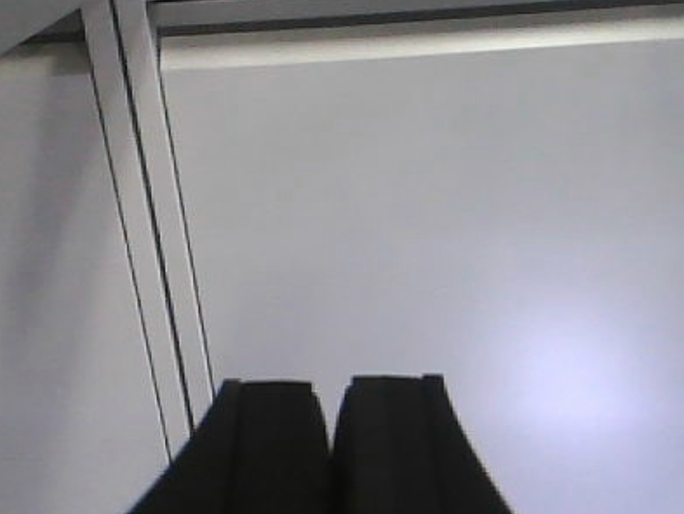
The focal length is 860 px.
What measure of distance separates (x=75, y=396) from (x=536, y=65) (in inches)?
18.17

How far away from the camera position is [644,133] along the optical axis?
59.1cm

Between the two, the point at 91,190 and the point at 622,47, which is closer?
the point at 622,47

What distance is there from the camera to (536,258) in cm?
64.3

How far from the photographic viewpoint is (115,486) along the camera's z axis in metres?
0.78

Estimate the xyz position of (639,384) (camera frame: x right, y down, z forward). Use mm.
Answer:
(237, 101, 695)

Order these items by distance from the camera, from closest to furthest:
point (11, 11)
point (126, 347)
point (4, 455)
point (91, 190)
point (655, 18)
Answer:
point (11, 11), point (655, 18), point (91, 190), point (126, 347), point (4, 455)

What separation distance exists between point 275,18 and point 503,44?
0.500ft

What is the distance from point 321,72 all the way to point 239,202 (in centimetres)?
11.9

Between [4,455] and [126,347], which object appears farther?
[4,455]

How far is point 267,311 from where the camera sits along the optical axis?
2.235ft

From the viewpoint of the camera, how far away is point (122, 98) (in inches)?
23.47

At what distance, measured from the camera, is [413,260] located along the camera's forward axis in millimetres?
650

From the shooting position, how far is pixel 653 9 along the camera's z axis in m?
0.56

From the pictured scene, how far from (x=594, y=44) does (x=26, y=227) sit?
16.93 inches

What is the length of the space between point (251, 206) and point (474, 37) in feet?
0.66

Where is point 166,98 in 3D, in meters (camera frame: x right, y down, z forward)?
(-0.123, -0.111, 0.596)

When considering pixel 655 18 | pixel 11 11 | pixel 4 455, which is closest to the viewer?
pixel 11 11

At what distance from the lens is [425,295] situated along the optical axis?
66.4cm

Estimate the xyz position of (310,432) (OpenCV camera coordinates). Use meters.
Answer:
(-0.004, 0.021, 0.104)

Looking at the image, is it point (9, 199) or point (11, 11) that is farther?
point (9, 199)

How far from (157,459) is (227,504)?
70.8cm

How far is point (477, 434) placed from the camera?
27.99 inches
